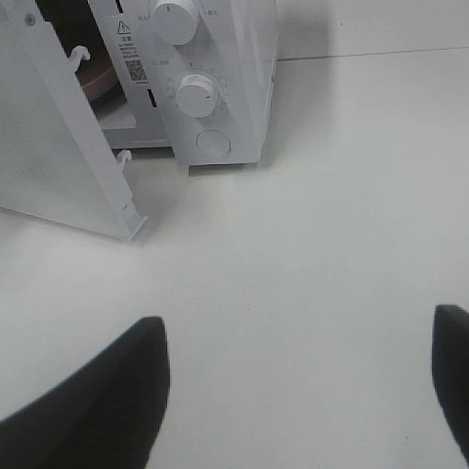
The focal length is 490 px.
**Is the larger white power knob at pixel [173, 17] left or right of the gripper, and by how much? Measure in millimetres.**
left: 95

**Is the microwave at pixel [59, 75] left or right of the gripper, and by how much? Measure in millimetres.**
left: 162

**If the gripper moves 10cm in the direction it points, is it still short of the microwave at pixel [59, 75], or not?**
Yep.

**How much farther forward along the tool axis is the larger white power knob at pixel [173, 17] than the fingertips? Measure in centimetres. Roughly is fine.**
34

